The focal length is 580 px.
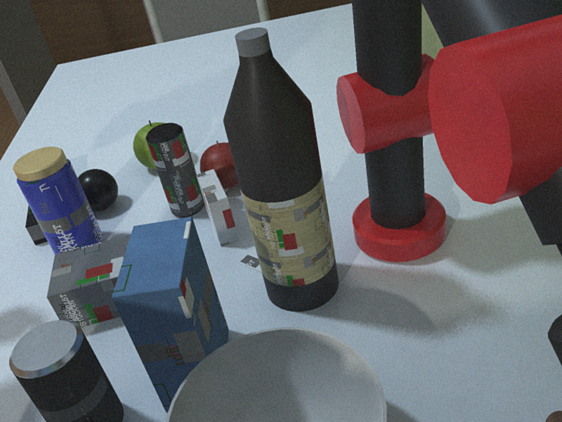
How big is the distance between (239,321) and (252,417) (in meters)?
0.139

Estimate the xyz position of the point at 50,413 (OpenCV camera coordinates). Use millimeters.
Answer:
(-208, 182, 520)

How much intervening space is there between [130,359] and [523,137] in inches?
20.20

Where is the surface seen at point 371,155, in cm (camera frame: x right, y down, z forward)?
(10.2, -6.3, 65.4)

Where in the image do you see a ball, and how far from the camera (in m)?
(99,188), 0.874 m

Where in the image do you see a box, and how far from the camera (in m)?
(169,302), 0.493 m

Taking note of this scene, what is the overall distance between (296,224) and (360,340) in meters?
0.143

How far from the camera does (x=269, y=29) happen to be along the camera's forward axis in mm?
1499

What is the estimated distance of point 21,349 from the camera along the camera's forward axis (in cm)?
51.4

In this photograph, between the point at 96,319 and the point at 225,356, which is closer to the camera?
the point at 225,356

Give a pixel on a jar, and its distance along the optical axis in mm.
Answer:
(57, 199), 759 mm

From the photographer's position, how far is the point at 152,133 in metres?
0.800

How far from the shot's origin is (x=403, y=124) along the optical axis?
604 mm

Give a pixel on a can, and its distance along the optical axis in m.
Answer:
[175,169], 0.808 m

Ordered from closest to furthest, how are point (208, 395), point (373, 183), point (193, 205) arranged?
point (208, 395)
point (373, 183)
point (193, 205)

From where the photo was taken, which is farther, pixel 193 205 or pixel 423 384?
pixel 193 205

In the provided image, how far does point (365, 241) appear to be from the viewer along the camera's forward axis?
705 millimetres

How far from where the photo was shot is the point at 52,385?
49.8cm

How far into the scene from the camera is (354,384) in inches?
20.35

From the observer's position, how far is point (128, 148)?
1080mm

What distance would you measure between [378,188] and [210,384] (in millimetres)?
294
